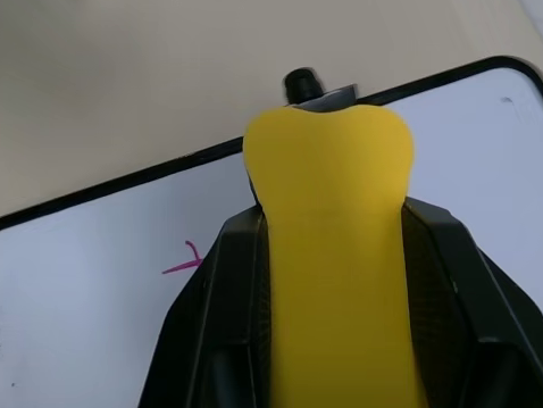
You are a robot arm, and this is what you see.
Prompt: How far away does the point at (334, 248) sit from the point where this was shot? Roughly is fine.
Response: 89 mm

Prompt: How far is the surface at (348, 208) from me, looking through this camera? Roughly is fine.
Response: 91 mm

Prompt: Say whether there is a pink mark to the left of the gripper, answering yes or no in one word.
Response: Yes

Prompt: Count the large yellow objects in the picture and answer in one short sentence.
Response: There is one large yellow object.

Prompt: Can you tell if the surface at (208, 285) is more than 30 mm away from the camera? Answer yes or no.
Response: yes

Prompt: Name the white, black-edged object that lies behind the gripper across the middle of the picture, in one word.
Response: Whiteboard

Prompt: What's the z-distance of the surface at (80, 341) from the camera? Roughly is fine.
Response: 130 mm

